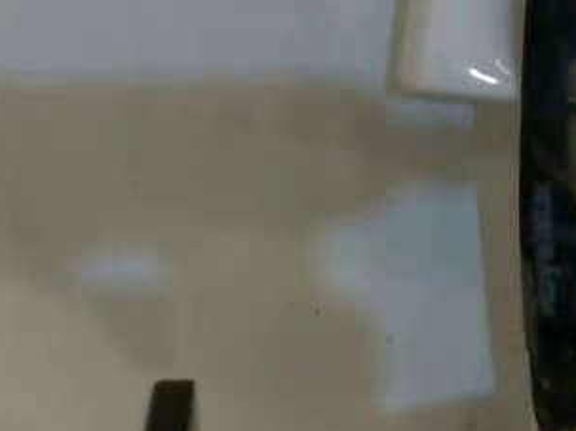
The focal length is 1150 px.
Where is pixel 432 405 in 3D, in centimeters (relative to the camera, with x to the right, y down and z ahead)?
(2.7, 3.6, 22.1)

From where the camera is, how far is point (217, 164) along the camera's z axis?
21.6 centimetres

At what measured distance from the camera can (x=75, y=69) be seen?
0.705 feet

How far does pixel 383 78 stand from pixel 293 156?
2.2 centimetres

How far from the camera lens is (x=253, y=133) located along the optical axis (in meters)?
0.21

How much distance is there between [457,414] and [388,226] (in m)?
0.04

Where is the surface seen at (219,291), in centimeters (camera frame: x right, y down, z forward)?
(-1.3, 1.5, 21.9)

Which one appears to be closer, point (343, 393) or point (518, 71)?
point (518, 71)

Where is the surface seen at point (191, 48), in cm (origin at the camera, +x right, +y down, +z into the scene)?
(-1.8, -3.1, 21.3)

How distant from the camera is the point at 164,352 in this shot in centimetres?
22.1

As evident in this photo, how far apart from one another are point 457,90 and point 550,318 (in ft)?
0.14

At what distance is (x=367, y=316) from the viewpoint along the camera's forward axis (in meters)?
0.22

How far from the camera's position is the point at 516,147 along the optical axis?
0.700 feet

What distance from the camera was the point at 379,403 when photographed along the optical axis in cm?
22.1

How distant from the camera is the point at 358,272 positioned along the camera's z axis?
0.22m

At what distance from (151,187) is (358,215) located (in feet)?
0.13

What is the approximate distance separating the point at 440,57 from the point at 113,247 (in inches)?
2.79

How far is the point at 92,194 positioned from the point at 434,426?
0.08 metres

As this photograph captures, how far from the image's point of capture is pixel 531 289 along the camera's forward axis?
206 mm

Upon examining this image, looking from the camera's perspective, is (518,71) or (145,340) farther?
(145,340)
